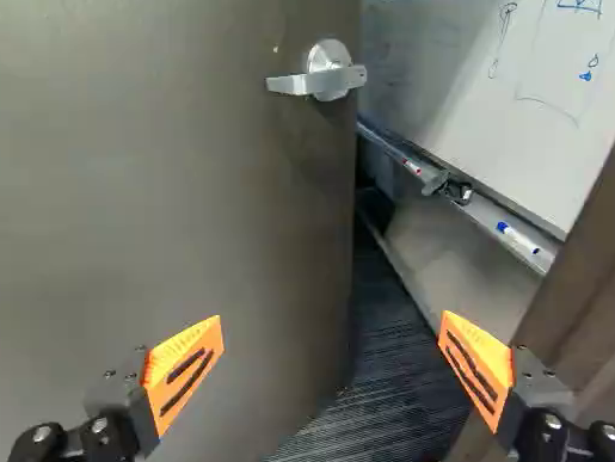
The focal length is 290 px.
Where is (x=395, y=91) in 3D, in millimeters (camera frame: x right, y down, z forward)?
(374, -586, 1221)

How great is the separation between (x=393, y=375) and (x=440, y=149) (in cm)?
85.1

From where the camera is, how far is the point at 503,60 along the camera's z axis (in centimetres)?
65.5

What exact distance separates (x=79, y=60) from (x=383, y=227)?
1683mm

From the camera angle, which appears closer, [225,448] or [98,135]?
[98,135]

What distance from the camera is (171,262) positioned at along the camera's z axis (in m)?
0.436

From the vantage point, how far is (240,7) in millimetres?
370

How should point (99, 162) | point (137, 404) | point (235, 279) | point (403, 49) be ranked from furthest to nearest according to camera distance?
point (403, 49), point (235, 279), point (99, 162), point (137, 404)

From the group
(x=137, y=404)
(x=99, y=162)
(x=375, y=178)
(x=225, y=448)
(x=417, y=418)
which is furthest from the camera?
(x=375, y=178)

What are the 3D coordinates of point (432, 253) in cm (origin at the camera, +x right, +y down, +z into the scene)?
(57.2, 10.4, 125.3)

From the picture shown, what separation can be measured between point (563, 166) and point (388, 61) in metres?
0.955

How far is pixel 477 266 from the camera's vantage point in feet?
3.160

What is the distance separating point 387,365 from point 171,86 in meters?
1.124

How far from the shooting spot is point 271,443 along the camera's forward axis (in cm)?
82.9

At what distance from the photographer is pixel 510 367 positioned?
0.379 ft

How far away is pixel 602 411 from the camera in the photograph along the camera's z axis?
0.207 meters

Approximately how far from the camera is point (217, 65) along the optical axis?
37.8 centimetres

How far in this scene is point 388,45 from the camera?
124.3 centimetres

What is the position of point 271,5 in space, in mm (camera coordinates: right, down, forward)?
(-45, -289, 390)

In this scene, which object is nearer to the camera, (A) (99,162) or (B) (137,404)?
(B) (137,404)

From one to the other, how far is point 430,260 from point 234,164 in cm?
110.0

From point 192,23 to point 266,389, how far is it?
2.442 ft

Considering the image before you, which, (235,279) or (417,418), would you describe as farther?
(417,418)
